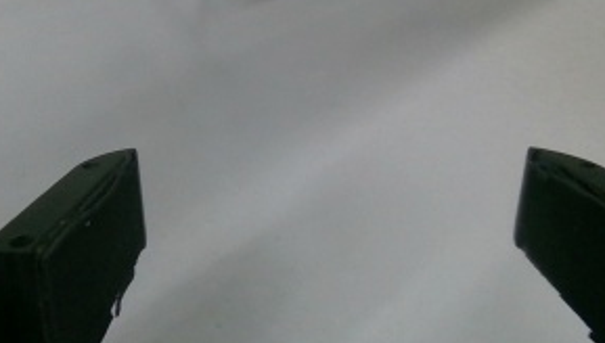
How far is pixel column 273, row 88 from me, looking through this camera? Roughly is fine. 189 millimetres.
How far is pixel column 229, row 266 from me, looking through this camera? Roughly is fine. 146 millimetres.
How far is pixel column 155, row 15 from me, looking through this camera? Roughly is fine. 203 millimetres.
